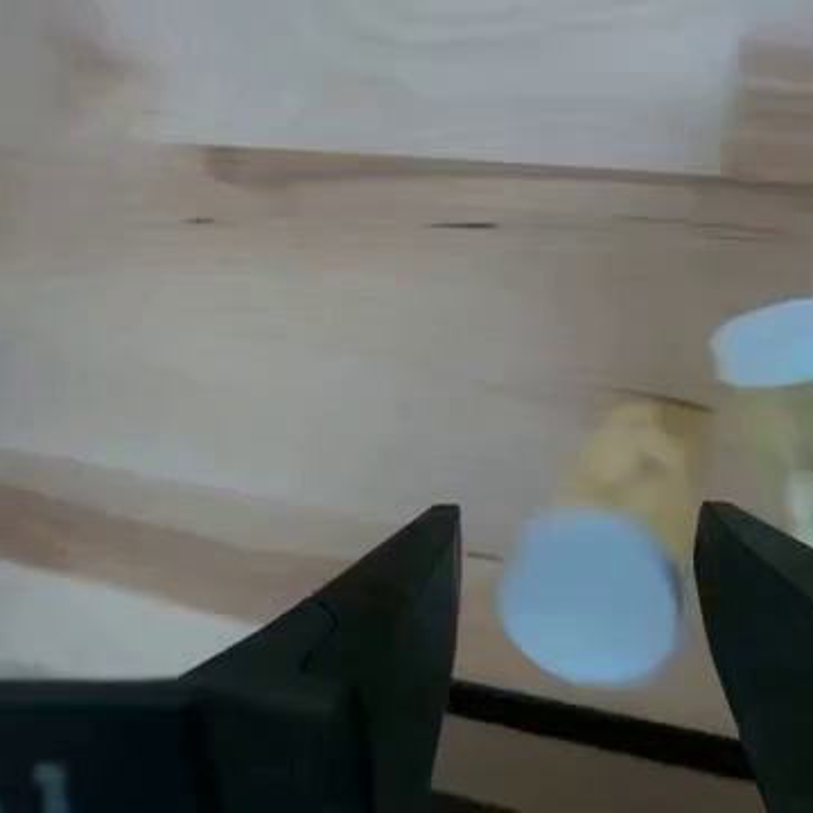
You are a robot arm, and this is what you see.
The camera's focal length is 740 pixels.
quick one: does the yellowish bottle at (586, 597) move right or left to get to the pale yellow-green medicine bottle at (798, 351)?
Right.

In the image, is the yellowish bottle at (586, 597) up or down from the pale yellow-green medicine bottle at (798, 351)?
Down.

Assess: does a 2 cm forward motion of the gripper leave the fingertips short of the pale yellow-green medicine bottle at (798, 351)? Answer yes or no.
Yes.

